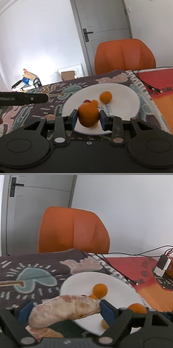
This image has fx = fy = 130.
distance from the orange chair seen at (74, 231) to the long peeled citrus segment seen at (65, 310)?
A. 1066 millimeters B. 340 millimeters C. 728 millimeters D. 498 millimeters
C
how far is it the point at (133, 275) to the point at (28, 339)
A. 524 millimeters B. 300 millimeters C. 914 millimeters
A
Compare the depth of the long peeled citrus segment seen at (65, 310) and the orange chair seen at (74, 231); which is closer to the camera?
A. the orange chair B. the long peeled citrus segment
B
How far are the point at (163, 288) and the point at (48, 329) from each other?
A. 501 millimeters B. 267 millimeters C. 142 millimeters
A
distance from camera to the point at (48, 329)?
A. 86 millimeters B. 211 millimeters C. 135 millimeters
B
What's the distance to the point at (141, 212) from the camera position?
A. 217 millimeters B. 442 millimeters C. 1835 millimeters D. 901 millimeters
D
